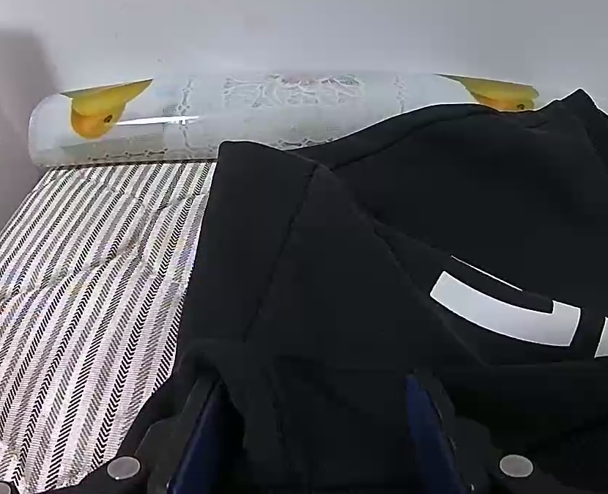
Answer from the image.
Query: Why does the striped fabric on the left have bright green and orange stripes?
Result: The stripes on that fabric are not green and orange; they are dark and greyish on a pale background.
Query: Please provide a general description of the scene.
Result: A black garment with white markings is held up in front of the camera by the gripper, above a surface covered in fabric. Behind it, a rolled sheet with a lace-like pattern and yellow motifs lies along a pale wall.
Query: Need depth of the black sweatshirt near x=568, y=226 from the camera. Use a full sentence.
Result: The distance between the camera and the black sweatshirt near x=568, y=226 comes out to 18.2 cm.
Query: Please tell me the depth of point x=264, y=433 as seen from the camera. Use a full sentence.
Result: The camera is separated from point x=264, y=433 by 11.9 cm.
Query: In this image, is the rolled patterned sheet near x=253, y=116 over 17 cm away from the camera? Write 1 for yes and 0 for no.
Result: 1
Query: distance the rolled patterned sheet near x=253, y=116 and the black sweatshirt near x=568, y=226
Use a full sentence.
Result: The rolled patterned sheet near x=253, y=116 and the black sweatshirt near x=568, y=226 sit about 17.6 cm from each other.
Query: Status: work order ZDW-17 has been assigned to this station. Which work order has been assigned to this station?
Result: The work order assigned to this station is ZDW-17.
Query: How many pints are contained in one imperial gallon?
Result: One imperial gallon contains eight imperial pints.
